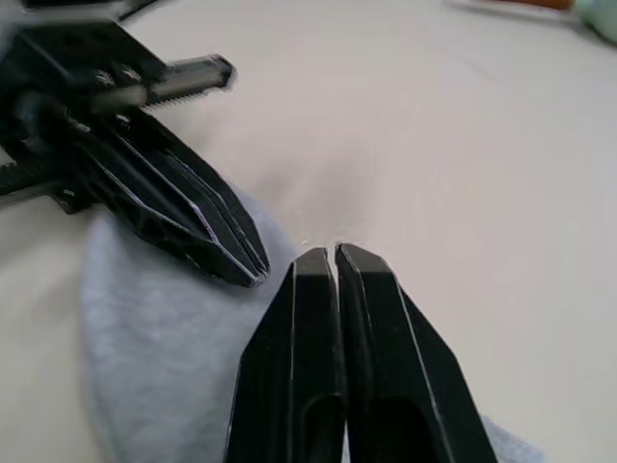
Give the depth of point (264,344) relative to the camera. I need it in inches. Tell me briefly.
About 2.6 inches.

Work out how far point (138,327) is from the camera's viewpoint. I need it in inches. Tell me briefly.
Looks like 4.9 inches.

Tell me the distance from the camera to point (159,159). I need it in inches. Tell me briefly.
Close to 5.3 inches.

